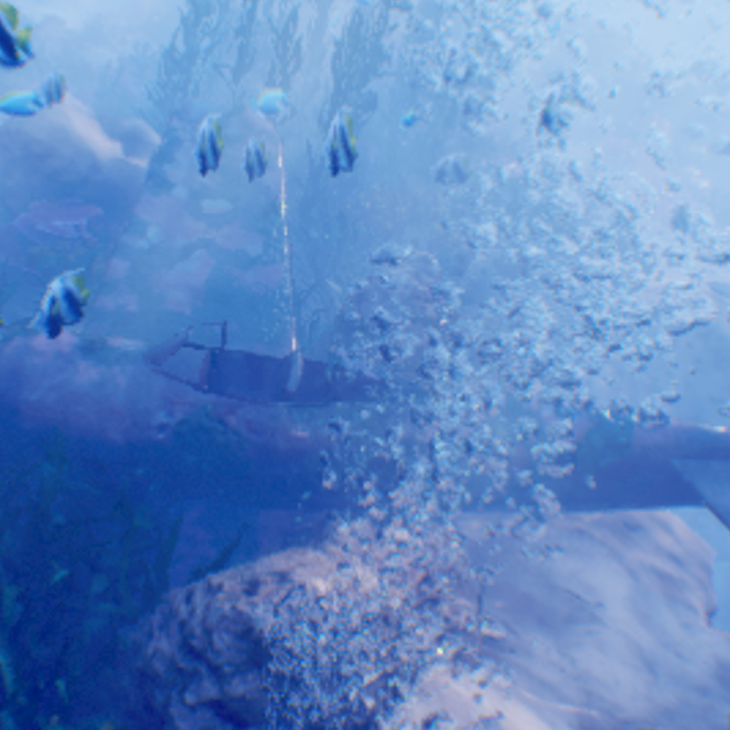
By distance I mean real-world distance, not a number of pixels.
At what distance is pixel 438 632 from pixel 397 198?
10886 mm

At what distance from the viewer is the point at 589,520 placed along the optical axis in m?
9.31

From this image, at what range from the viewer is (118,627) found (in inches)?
275

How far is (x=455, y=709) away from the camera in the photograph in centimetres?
673

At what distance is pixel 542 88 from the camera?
29804 mm

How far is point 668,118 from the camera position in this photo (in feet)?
105

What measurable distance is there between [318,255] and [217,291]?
3.95 m

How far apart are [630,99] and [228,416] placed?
27436mm

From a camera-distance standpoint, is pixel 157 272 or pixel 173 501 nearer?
pixel 173 501

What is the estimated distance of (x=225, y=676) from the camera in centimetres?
603

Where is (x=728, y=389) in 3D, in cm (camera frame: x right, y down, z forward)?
(692, 39, 1774)

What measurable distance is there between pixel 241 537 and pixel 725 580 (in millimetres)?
12239

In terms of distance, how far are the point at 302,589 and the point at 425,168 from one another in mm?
15457

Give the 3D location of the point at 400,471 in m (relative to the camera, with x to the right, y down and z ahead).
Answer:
(0.29, 0.97, 8.43)

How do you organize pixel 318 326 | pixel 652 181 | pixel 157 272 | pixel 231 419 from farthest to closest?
pixel 652 181 → pixel 318 326 → pixel 157 272 → pixel 231 419

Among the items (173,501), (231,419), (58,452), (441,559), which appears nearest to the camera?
(58,452)

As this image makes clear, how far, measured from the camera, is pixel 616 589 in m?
8.58

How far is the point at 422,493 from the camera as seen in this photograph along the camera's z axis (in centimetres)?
863

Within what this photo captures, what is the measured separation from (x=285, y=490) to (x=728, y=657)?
4.14 meters

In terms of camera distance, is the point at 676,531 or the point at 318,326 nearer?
the point at 676,531

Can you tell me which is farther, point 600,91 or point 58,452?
point 600,91

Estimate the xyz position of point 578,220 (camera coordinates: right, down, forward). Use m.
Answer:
(4.90, -3.48, 20.87)

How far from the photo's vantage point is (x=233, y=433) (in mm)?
8214
